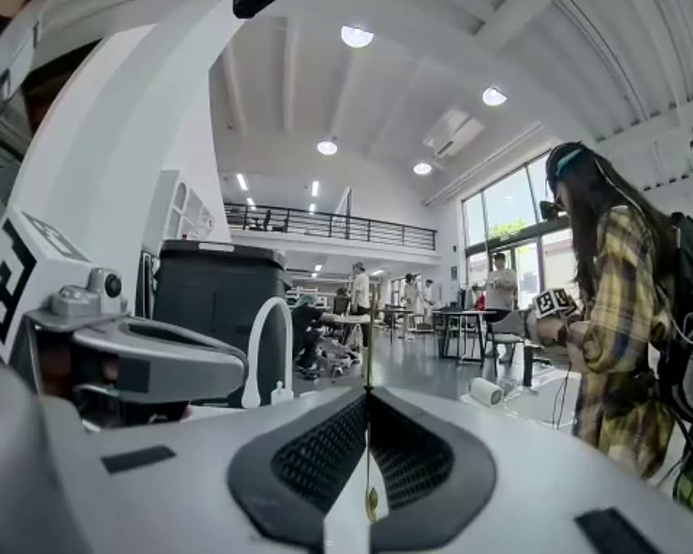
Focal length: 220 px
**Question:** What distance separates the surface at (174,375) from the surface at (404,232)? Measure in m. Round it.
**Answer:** Approximately 6.8 metres

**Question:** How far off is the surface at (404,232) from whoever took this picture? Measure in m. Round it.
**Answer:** Approximately 6.5 metres

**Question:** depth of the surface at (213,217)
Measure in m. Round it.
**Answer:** Approximately 2.8 metres

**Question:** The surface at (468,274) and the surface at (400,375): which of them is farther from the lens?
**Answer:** The surface at (468,274)

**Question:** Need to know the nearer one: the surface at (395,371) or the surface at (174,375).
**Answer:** The surface at (174,375)

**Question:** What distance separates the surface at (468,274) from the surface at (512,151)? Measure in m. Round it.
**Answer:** Approximately 3.4 metres

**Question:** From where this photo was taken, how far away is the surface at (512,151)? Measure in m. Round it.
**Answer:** Approximately 3.8 metres

